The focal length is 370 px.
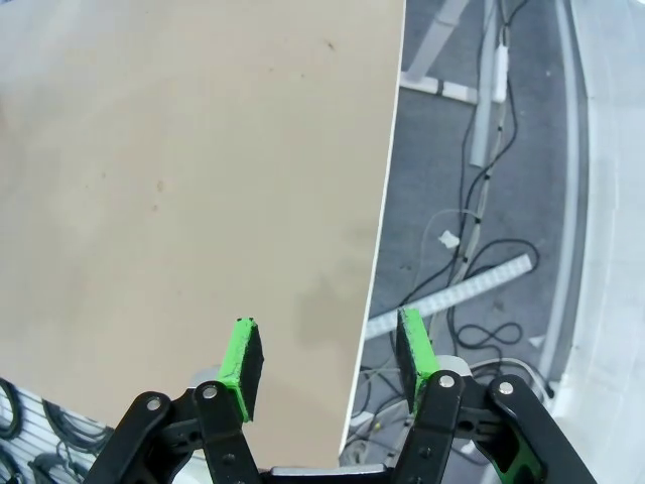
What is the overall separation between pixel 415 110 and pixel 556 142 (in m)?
0.61

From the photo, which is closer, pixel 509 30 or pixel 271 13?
pixel 271 13

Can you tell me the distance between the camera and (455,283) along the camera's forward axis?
4.033 feet

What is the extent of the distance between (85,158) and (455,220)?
114.8 cm

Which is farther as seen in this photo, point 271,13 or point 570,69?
point 570,69

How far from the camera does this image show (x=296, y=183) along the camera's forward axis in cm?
34.7

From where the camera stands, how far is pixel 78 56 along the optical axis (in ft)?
1.12

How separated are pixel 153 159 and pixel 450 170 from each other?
43.24 inches

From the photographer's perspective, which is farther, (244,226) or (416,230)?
(416,230)

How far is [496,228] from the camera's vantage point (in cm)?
122.6

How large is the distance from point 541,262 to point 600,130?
0.61 m

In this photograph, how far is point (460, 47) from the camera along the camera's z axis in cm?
122.9

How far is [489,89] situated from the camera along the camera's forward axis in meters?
1.22

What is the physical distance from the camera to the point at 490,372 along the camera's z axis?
48.40 inches

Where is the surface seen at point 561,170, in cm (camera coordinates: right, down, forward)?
(95.3, -31.4, 121.7)

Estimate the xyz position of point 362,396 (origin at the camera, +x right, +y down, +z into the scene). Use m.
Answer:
(0.139, 0.524, 1.224)

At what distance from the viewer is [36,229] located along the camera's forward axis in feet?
1.14

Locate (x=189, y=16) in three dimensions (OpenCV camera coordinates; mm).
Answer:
(-154, -269, 341)

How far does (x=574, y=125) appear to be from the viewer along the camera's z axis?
1.20 metres

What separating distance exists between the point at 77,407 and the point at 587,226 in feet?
5.25

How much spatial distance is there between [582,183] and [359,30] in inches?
51.31
